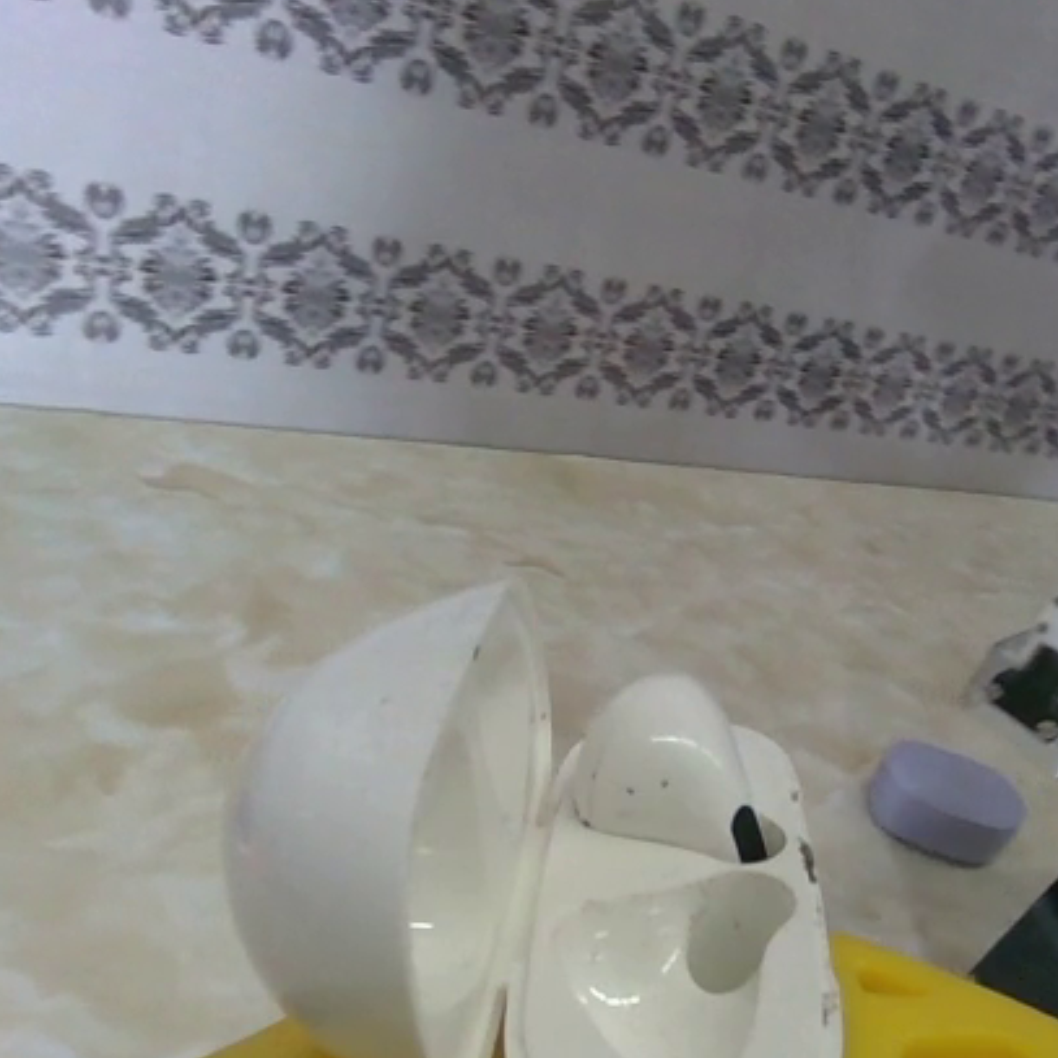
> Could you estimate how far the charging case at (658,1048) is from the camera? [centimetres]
6.1
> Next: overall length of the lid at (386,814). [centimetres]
3.1
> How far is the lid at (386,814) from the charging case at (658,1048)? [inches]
0.9
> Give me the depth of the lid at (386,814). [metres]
0.056
